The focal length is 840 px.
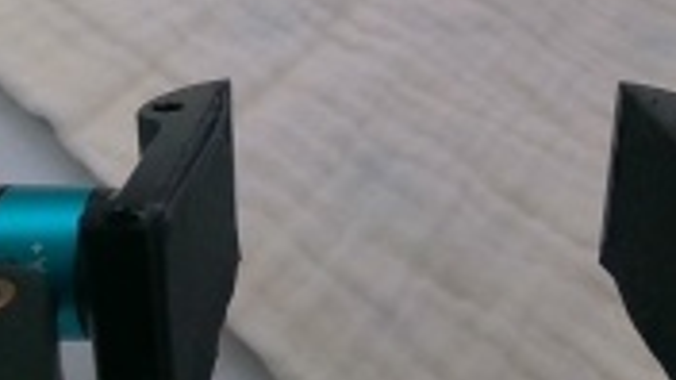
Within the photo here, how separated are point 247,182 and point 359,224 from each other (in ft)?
0.08

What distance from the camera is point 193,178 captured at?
8.4 centimetres

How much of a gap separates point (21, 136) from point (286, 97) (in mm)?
55

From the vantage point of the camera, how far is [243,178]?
0.17m

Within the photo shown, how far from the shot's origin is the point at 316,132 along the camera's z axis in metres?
0.18

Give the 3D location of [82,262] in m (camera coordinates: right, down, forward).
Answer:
(-0.023, 0.006, 0.077)

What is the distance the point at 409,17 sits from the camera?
196mm

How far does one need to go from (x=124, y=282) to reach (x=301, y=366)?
0.08 metres

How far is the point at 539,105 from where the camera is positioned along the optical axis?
18.6 cm

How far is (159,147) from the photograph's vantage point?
0.286ft

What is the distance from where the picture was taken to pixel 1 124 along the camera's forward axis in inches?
6.65

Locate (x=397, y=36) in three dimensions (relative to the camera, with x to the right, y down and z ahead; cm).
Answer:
(1.4, -3.6, 19.3)

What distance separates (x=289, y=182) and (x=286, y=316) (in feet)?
0.09

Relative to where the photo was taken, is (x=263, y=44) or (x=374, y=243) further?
(x=263, y=44)

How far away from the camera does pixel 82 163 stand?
16.6 cm

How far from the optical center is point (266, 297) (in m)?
0.15

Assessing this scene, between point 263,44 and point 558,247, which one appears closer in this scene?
point 558,247

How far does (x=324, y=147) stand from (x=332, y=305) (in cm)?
3.5

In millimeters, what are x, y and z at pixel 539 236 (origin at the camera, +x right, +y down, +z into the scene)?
(40, 9, 168)

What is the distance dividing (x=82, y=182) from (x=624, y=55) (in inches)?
4.99
